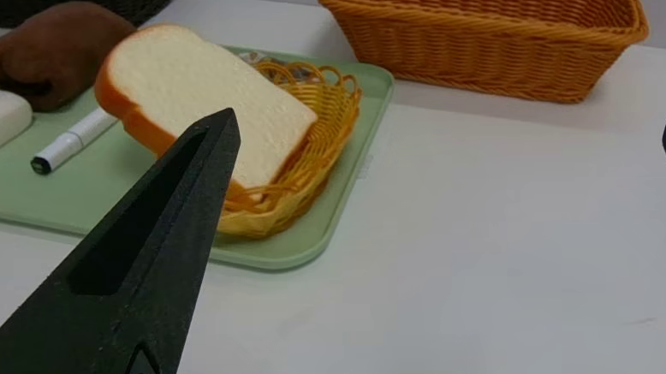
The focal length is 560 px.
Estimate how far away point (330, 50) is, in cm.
59.8
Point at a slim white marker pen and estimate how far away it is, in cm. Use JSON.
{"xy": [75, 139], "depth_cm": 42.5}
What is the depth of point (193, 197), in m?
0.092
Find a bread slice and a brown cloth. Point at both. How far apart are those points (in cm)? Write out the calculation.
Bread slice: at (170, 79), depth ≈ 35.9 cm
Brown cloth: at (41, 62), depth ≈ 44.3 cm
Offset in the image plane ≈ 14.2 cm
Depth offset = 44.3 − 35.9 = 8.4 cm
Total distance = √(offset in the image plane² + depth offset²) = √(14.2² + 8.4²) = 16.5 cm
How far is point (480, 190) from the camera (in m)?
0.419
